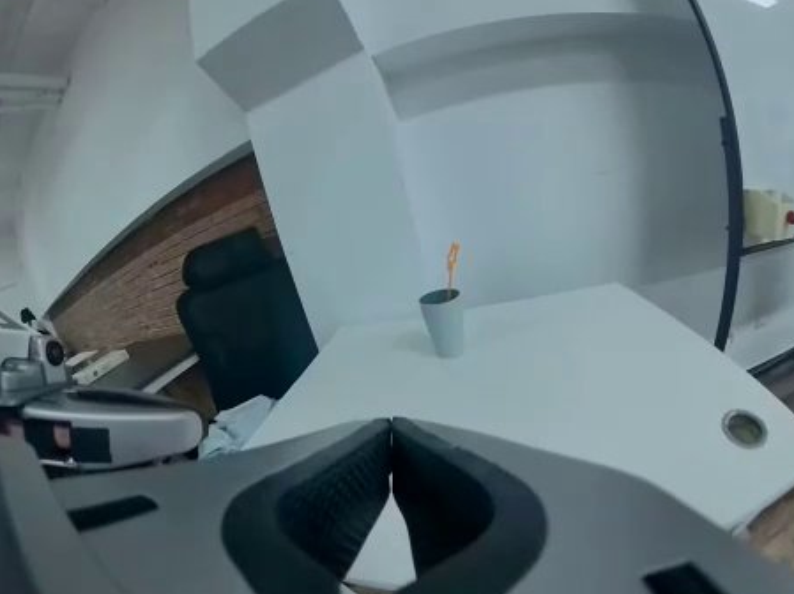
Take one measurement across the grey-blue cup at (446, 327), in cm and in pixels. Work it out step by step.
Actual size ≈ 12.9 cm
Opposite edges: (437, 290), (454, 355)
Size in pixels = sqrt((454 - 437)^2 + (355 - 290)^2) = 67 px
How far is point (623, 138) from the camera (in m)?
0.587
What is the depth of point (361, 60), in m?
0.538
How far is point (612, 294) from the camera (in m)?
0.529
